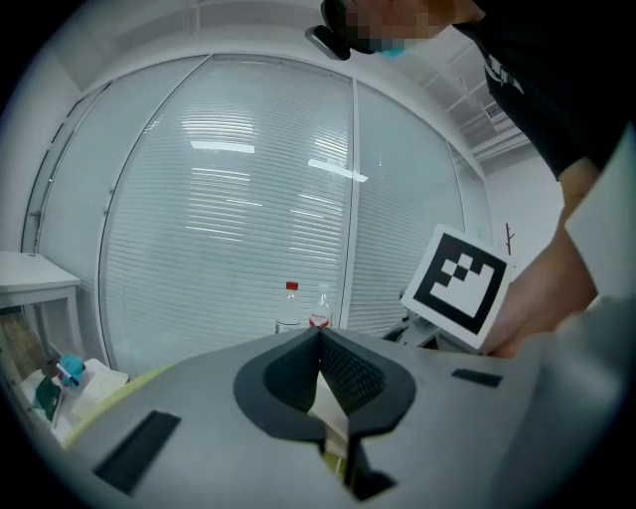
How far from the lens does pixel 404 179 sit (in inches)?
30.33

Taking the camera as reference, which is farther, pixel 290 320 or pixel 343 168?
pixel 343 168

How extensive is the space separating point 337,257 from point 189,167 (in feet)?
2.374

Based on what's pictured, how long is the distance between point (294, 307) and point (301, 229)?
0.308 m

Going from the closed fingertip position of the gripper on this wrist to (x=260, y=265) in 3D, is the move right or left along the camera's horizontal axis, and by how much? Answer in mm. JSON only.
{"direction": "left", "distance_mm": 213}

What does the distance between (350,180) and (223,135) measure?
0.613 m

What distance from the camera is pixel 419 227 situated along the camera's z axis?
776 millimetres

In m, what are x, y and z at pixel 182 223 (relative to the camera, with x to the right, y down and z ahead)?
(-0.504, -0.113, 0.440)

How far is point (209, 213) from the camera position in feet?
1.553

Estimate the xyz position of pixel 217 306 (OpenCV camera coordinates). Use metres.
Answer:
(-0.364, 0.194, 0.468)

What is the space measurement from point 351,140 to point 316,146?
215 millimetres

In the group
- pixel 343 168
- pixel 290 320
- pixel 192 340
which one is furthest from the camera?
pixel 343 168

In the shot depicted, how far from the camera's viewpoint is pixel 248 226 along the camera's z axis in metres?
0.515

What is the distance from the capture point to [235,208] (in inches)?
19.77

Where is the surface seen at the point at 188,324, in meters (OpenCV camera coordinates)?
(-0.486, 0.268, 0.427)

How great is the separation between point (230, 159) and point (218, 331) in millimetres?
676

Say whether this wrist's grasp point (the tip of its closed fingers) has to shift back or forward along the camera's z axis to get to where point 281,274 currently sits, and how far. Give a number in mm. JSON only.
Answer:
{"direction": "forward", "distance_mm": 431}

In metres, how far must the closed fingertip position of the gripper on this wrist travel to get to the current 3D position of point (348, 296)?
0.518

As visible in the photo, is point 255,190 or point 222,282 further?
point 255,190

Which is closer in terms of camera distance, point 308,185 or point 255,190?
point 255,190

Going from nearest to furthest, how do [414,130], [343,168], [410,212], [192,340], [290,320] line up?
[290,320] → [192,340] → [343,168] → [410,212] → [414,130]

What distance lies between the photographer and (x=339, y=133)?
65.3 centimetres

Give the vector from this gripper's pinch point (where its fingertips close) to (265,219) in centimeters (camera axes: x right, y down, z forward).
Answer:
(-20.0, -18.2, 42.4)

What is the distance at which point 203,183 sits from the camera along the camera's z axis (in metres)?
0.466

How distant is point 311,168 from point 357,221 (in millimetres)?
305

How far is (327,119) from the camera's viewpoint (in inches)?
25.17

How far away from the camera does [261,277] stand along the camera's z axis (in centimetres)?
52.0
